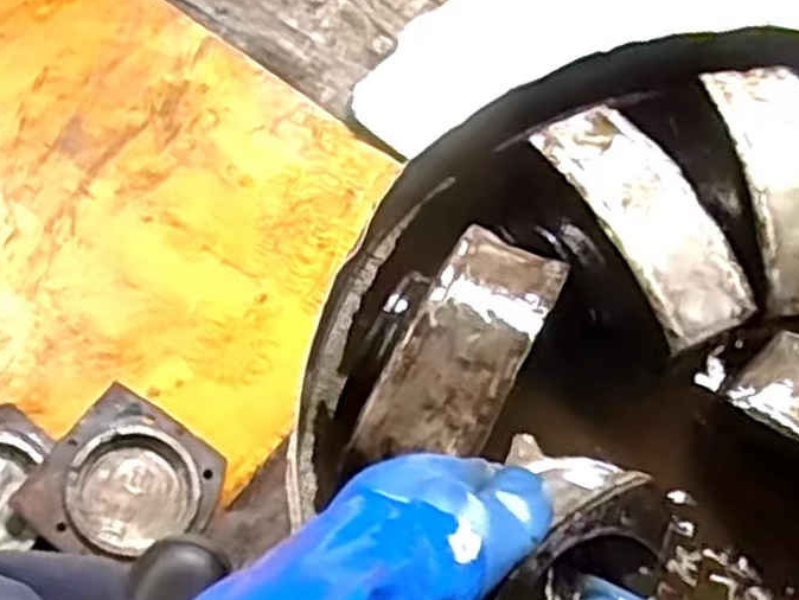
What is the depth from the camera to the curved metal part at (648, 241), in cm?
55.8
